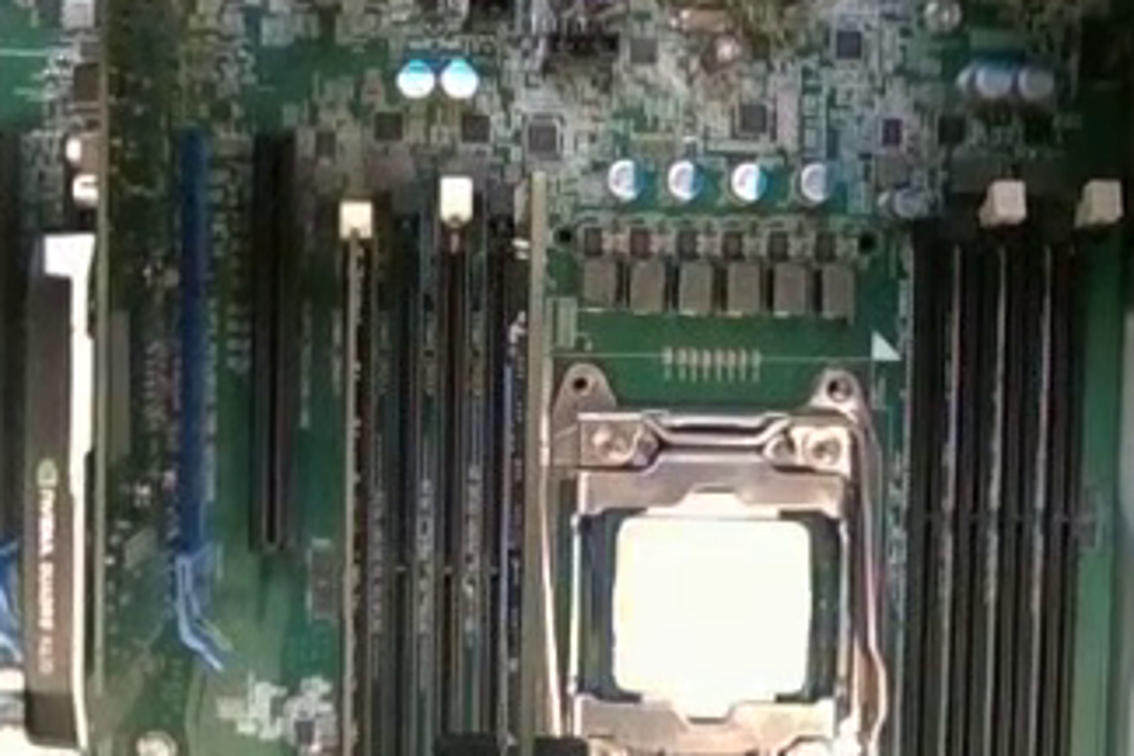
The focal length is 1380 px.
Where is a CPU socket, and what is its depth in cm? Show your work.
Pixel: (715, 565)
Edges: (556, 581), (878, 576)
Apparent size = √((878 - 556)² + (581 - 576)²) = 322 px
Physical size ≈ 7.0 cm
Depth = focal length · physical size / apparent size = 1380 · 7.0 / 322 = 30.0 cm
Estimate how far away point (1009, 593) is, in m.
0.30
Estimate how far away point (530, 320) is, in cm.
29.9
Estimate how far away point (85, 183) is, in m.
0.24
